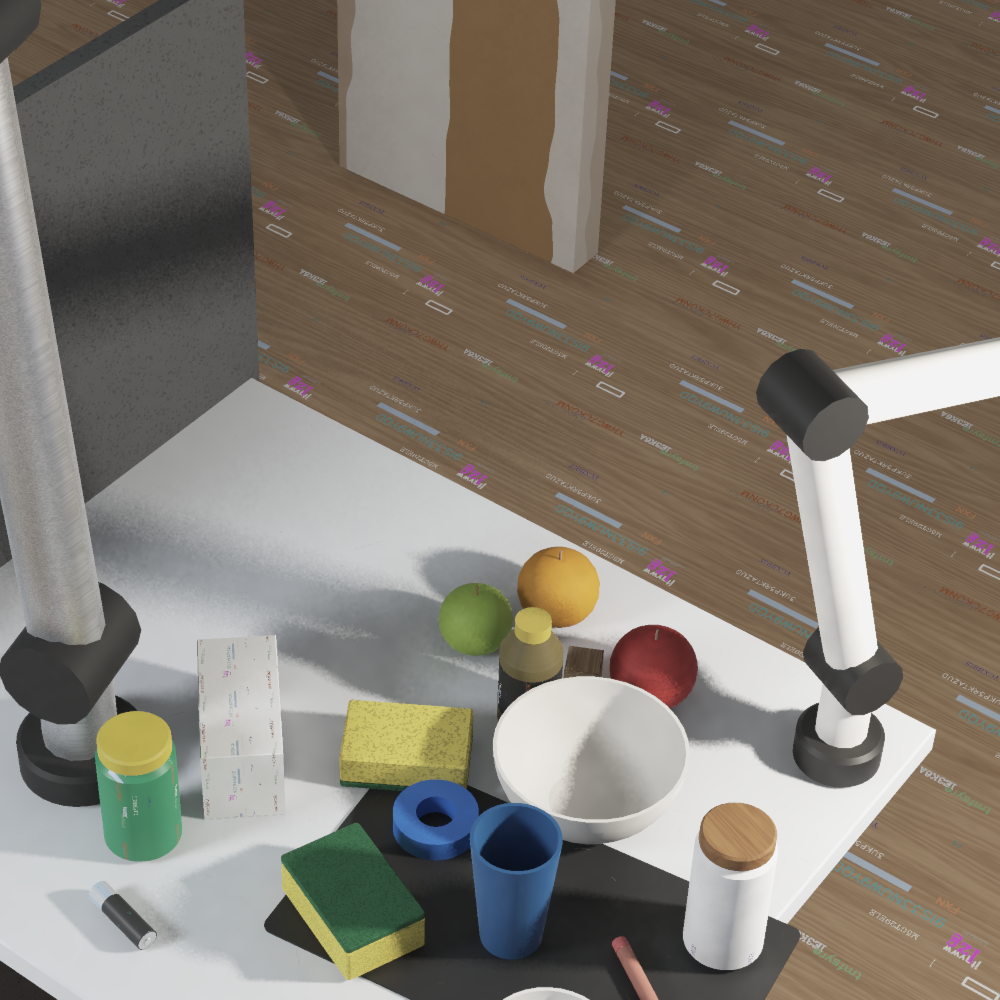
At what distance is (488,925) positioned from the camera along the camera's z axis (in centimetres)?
189.3

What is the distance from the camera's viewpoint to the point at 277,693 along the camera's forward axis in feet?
6.62

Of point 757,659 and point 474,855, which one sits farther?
point 757,659

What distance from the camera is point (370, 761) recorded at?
2.02m

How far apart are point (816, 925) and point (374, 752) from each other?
100.9 cm

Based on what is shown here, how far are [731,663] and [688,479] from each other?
1.29 m

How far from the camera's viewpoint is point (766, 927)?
1.95 m

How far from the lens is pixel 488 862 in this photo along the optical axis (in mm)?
1904

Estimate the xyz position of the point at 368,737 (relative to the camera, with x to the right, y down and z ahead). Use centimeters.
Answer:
(-10.7, 19.4, 203.4)

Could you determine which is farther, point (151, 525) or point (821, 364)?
point (151, 525)

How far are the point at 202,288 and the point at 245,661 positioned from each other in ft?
1.38

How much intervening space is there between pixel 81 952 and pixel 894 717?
70.8 cm

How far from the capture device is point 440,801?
2.01m

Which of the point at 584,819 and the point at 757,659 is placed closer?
the point at 584,819

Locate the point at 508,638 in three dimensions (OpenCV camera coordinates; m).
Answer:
(0.007, 0.114, 2.050)

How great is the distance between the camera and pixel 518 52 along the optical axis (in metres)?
3.61

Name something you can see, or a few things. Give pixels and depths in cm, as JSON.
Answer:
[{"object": "cup", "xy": [514, 876], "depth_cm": 183.2}, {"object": "sponge", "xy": [404, 745], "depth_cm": 202.9}]

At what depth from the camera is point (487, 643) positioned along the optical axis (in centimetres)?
212.8
